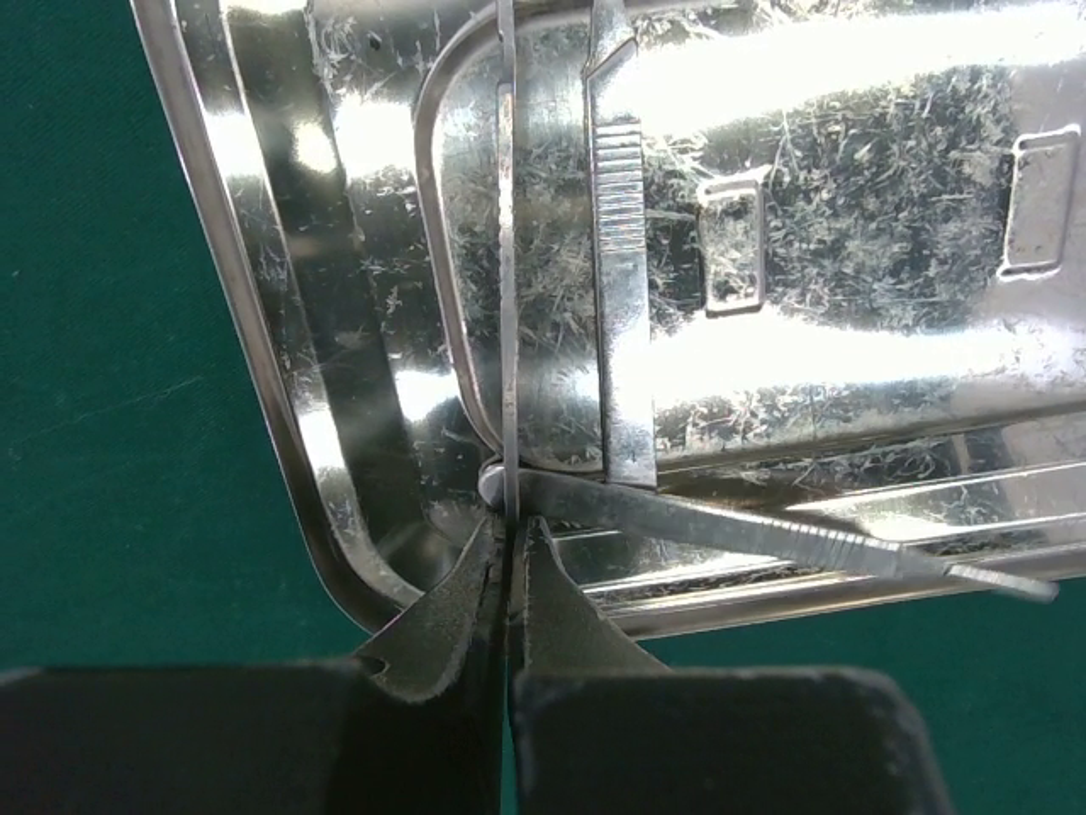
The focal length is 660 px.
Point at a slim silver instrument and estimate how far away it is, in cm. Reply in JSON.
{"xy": [749, 530], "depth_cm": 14.6}
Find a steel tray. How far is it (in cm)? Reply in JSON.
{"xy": [255, 304], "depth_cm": 12.8}
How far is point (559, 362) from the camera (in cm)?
13.3
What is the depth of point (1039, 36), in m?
0.117
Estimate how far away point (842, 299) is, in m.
0.132
